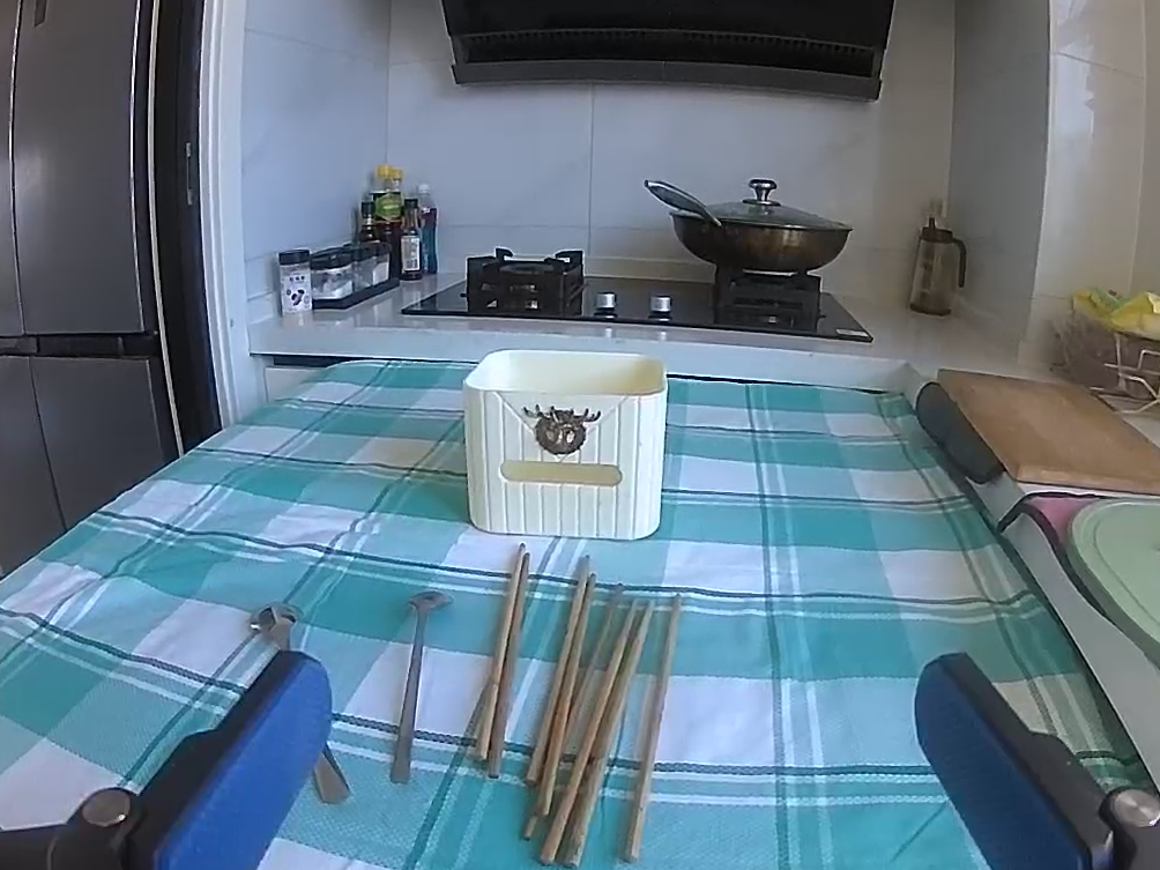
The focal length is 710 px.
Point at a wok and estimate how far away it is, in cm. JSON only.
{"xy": [757, 231], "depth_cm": 106.5}
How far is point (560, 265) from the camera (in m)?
1.215
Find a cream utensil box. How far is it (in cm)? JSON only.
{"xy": [564, 435], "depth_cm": 54.2}
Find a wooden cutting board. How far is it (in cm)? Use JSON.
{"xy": [1051, 435], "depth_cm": 60.9}
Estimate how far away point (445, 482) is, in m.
0.666
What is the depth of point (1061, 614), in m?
0.434
